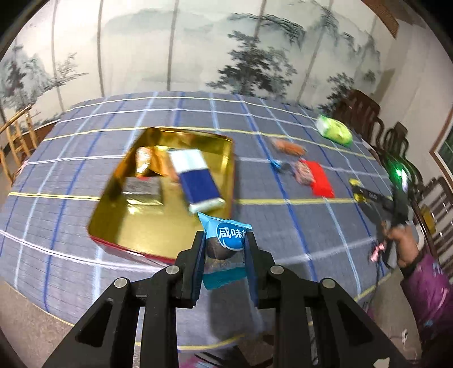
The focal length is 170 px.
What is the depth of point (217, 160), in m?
0.340
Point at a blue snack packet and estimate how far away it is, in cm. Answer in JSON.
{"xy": [226, 240], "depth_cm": 10.8}
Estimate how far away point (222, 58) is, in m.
0.842
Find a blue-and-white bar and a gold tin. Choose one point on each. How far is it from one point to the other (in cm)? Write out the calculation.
Blue-and-white bar: at (195, 178), depth ≈ 26.6 cm
Gold tin: at (158, 229), depth ≈ 23.3 cm
Gap across the image ≈ 8.9 cm
Depth gap = 26.6 - 23.3 = 3.3 cm
Straight-line distance = √(gap across the image² + depth gap²) = √(8.9² + 3.3²) = 9.5 cm
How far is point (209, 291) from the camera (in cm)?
19.2
